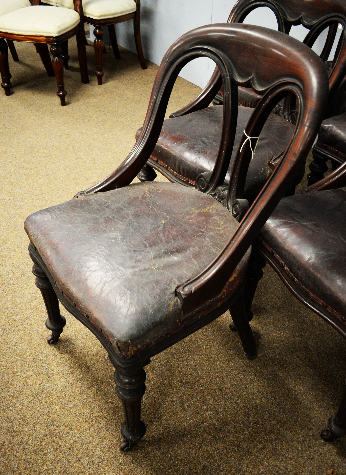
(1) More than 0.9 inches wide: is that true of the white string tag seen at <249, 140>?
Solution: Yes.
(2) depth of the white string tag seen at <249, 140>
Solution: 1356 millimeters.
